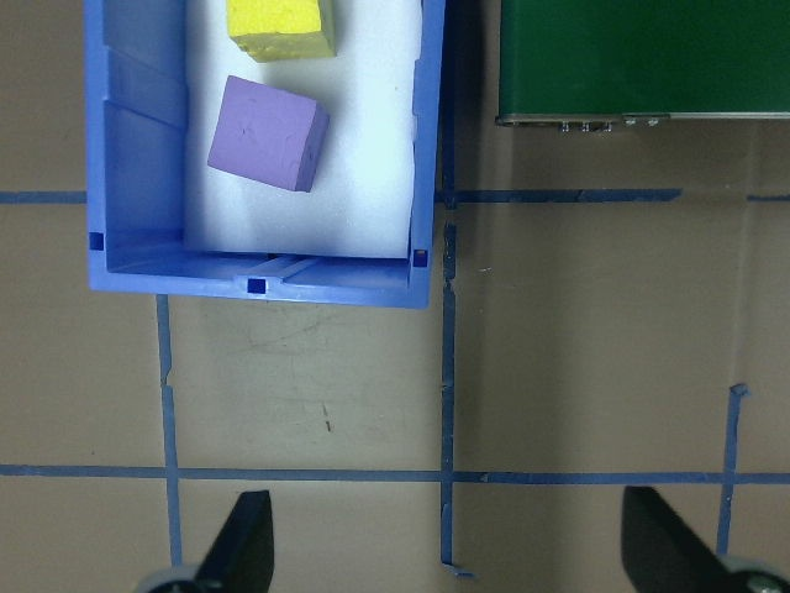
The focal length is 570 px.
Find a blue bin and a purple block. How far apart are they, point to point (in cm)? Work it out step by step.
Blue bin: pixel (136, 40), depth ≈ 36.3 cm
Purple block: pixel (269, 132), depth ≈ 37.7 cm
Gap in the image plane ≈ 9.9 cm
Depth gap = 37.7 - 36.3 = 1.4 cm
Total distance = sqrt(gap in the image plane^2 + depth gap^2) = sqrt(9.9^2 + 1.4^2) = 10.0 cm
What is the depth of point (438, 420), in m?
0.490
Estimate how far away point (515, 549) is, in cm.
50.5
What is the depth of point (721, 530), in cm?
49.4
